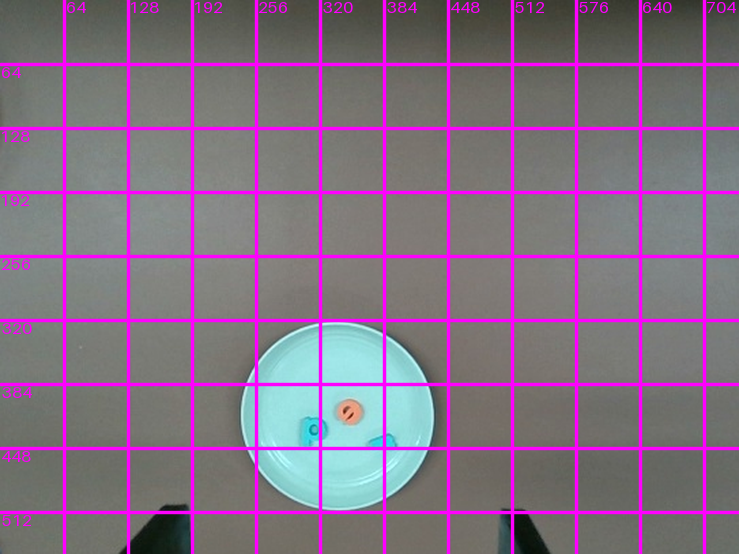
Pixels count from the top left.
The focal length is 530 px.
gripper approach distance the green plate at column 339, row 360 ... 39.0 centimetres
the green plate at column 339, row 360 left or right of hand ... left
